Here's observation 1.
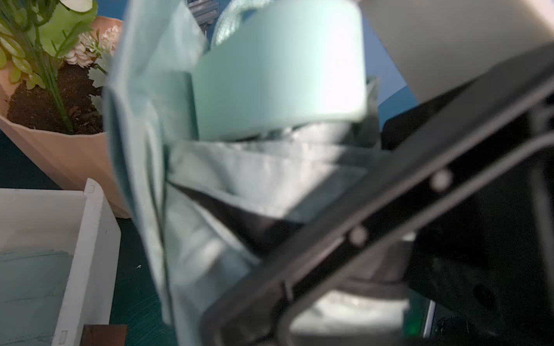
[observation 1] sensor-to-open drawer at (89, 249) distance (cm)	21.6
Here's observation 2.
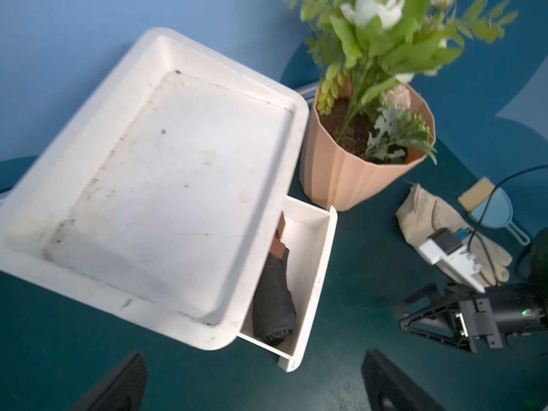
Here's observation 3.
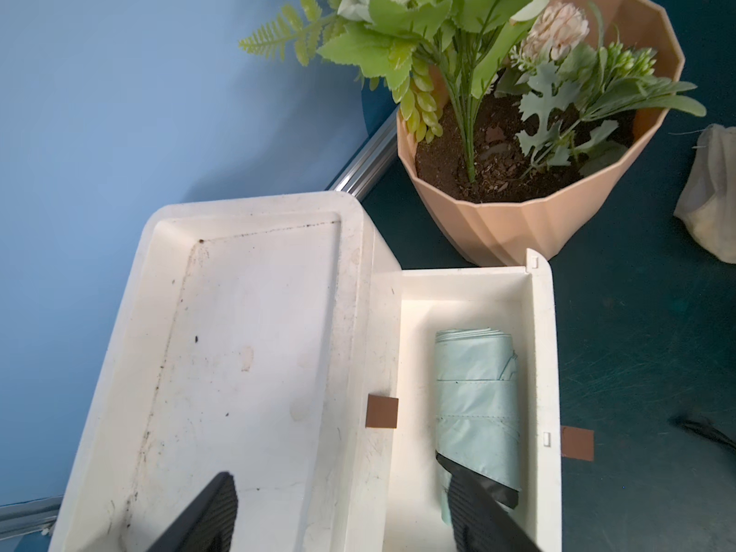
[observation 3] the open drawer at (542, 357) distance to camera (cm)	23.3
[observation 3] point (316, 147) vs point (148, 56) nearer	point (148, 56)
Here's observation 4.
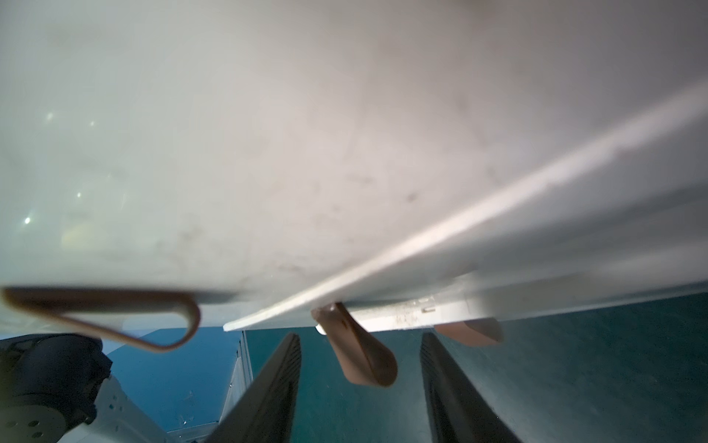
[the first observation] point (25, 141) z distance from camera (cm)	24.8
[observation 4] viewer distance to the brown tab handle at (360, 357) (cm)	9.7
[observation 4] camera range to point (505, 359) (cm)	16.1
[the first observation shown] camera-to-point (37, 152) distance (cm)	25.7
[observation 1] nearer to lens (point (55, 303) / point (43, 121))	point (55, 303)
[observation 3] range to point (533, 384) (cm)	23.8
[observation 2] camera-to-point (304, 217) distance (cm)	45.7
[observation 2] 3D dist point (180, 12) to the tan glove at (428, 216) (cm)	58.2
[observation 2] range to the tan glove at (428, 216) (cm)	52.6
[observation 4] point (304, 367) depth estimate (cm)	37.6
